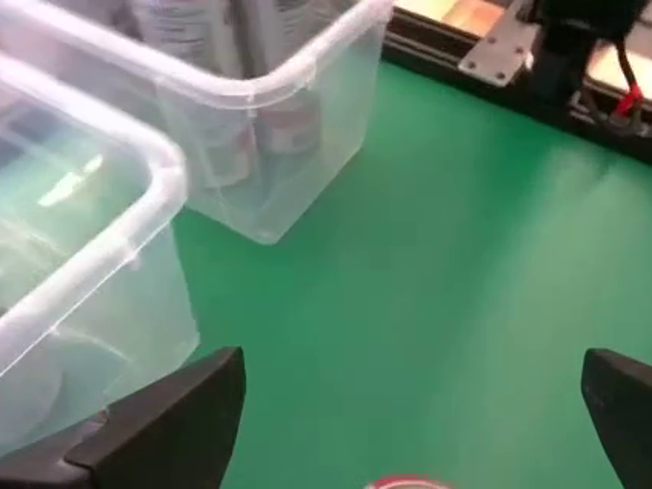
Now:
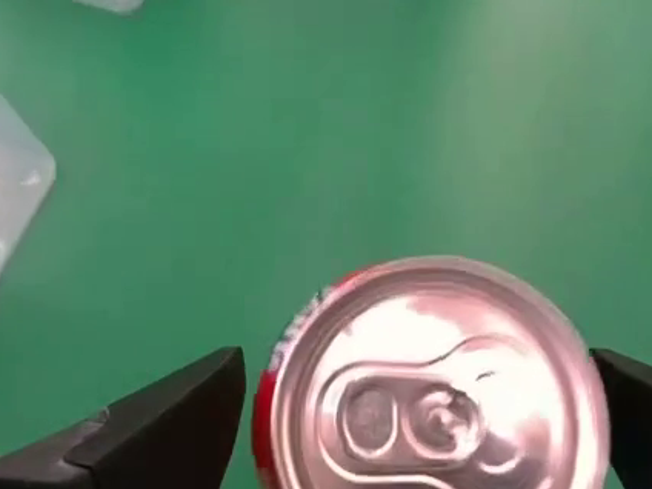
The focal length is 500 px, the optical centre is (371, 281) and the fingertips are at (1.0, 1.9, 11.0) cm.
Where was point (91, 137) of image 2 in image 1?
[227, 324]
